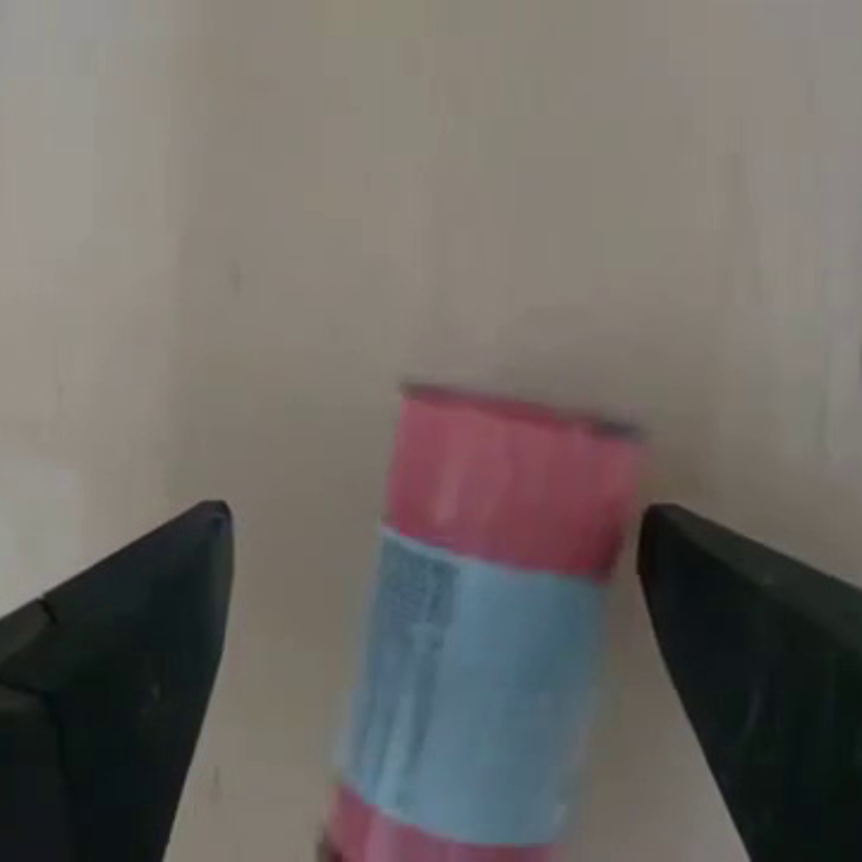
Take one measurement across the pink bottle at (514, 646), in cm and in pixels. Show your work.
True size ≈ 2.9 cm
Edges: (369, 620), (597, 661)
Size in the image = √((597 - 369)² + (661 - 620)²) = 232 px
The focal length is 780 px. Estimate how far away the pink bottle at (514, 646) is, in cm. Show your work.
Depth = focal length × true size / size in the image = 780 × 2.9 / 232 = 9.8 cm
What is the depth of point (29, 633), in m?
0.070
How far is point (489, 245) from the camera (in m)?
0.125
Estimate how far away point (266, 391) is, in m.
0.136
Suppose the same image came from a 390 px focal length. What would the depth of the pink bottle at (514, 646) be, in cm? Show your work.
Depth = focal length × true size / size in the image = 390 × 2.9 / 232 = 4.9 cm
